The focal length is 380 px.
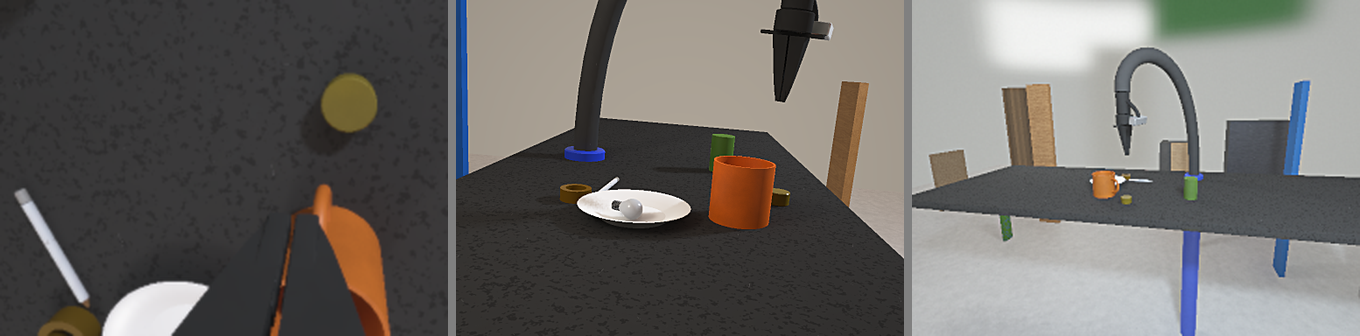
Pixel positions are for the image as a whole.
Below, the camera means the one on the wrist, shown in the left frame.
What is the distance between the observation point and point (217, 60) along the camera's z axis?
293 millimetres

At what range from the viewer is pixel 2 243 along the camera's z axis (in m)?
0.426

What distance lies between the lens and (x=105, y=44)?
317 mm

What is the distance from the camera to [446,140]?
25.7 cm

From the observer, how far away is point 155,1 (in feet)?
0.955

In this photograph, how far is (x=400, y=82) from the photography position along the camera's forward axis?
253 millimetres

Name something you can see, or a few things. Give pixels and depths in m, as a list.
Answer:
- pen (53, 247): 0.400 m
- cylinder (350, 103): 0.250 m
